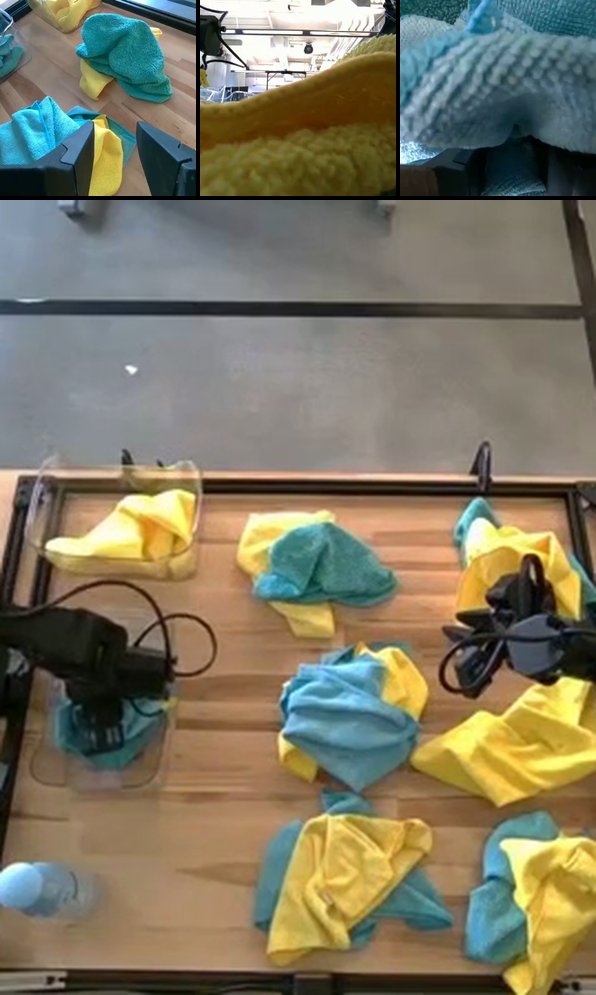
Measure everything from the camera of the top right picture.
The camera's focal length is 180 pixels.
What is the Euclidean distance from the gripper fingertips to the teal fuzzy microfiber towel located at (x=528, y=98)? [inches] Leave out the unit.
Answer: 2.2
